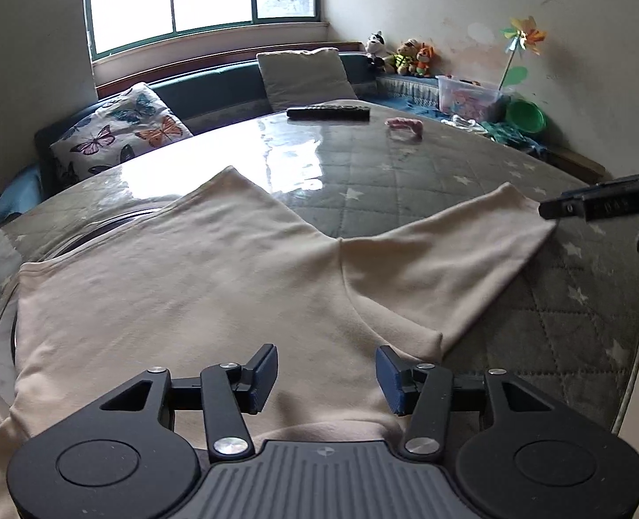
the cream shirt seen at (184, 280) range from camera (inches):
9
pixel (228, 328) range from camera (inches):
8
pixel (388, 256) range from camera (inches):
9
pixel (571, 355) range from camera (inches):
6
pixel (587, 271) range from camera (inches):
9
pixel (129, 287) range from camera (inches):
9
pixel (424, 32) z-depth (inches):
72
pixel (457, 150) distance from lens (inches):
18
